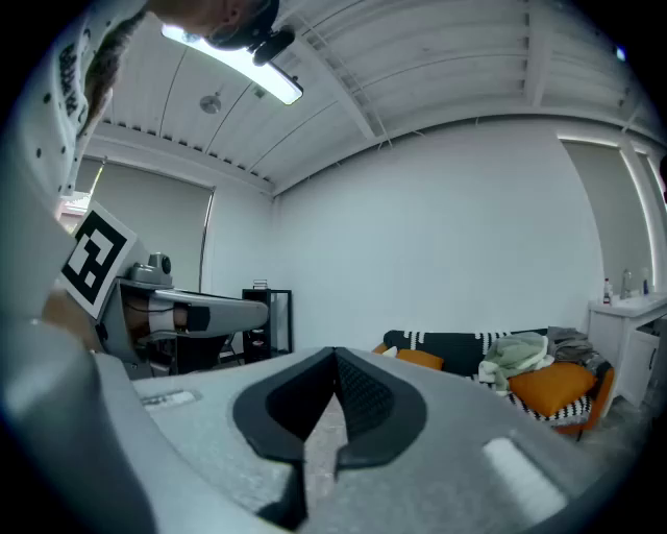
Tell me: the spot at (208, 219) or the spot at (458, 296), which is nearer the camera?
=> the spot at (458, 296)
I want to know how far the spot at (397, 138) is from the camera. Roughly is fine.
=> approx. 1.4 m
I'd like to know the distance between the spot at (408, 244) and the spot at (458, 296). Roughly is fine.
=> approx. 0.6 m
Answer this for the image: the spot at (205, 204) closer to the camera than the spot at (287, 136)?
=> no
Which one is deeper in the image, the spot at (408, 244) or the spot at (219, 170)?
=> the spot at (219, 170)
